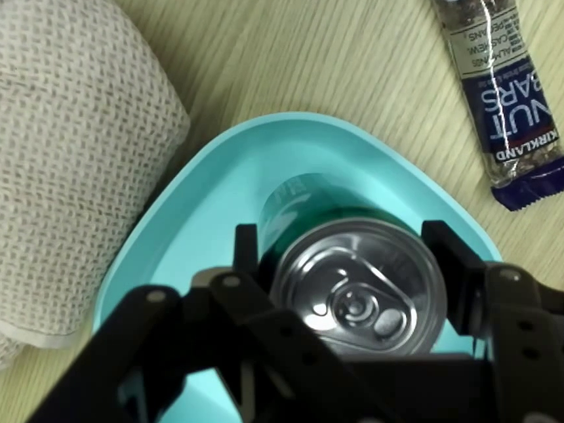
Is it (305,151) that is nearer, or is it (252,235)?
(252,235)

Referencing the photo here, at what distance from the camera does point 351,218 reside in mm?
145

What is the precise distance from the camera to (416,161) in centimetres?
25.6

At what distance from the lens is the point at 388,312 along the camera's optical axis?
0.148 meters

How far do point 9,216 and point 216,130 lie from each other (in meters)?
0.105

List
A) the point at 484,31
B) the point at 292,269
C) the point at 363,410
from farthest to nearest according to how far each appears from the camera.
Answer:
the point at 484,31
the point at 292,269
the point at 363,410

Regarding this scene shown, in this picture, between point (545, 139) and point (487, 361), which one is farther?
point (545, 139)

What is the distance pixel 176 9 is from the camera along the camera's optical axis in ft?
0.751

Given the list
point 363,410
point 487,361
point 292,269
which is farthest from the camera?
point 292,269

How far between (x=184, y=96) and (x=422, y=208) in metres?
0.133

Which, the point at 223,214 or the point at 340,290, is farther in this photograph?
the point at 223,214

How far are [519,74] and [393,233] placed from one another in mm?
133

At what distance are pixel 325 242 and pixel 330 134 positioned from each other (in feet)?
0.315

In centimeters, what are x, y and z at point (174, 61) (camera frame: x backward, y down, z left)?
(-23.5, -7.5, 5.4)

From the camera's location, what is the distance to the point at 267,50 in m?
0.237

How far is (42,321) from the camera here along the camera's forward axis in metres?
0.209

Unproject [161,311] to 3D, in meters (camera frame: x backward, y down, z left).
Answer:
(-0.108, 0.023, 0.027)

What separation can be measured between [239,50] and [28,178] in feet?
0.380

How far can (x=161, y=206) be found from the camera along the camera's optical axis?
222 mm

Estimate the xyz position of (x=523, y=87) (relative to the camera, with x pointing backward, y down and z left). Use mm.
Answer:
(-230, -58, -113)

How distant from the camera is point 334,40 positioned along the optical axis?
0.781 feet

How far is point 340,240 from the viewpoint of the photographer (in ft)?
0.477

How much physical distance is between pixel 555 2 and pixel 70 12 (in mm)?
226
